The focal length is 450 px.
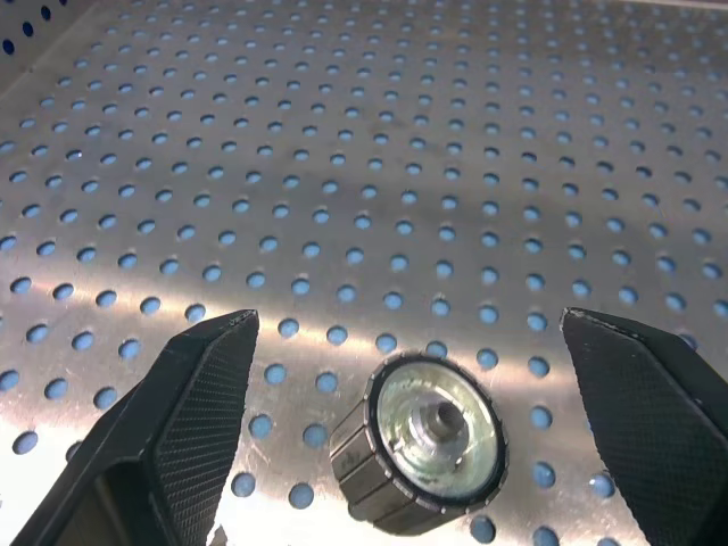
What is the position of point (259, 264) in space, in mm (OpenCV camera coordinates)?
(-36, -3, 167)

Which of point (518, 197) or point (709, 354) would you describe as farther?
point (518, 197)

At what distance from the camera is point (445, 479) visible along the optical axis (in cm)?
9.8

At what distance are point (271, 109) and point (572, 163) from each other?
0.466 feet

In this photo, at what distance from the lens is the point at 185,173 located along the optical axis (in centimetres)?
19.2

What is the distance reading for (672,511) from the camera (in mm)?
66

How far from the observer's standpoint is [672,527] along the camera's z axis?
0.066 metres

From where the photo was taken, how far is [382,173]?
0.194 metres

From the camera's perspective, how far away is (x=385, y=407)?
0.351 ft

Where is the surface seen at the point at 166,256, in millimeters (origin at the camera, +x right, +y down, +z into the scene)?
(-71, -6, 167)

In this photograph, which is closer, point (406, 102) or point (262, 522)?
point (262, 522)

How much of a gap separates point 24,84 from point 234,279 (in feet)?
0.547

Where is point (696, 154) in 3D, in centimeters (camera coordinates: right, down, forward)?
(15.7, -5.5, 20.6)

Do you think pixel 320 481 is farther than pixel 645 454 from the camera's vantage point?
Yes

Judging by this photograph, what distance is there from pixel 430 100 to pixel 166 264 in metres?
0.146

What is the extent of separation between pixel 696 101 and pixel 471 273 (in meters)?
0.170

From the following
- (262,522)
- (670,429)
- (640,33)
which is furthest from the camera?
(640,33)

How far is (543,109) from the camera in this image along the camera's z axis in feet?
0.722

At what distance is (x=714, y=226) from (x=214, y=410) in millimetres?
206

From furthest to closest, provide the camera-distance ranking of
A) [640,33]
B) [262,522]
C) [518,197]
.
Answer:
[640,33]
[518,197]
[262,522]

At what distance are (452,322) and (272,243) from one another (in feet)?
0.241

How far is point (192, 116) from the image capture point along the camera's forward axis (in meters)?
0.212

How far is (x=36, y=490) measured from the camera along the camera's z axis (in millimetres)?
123
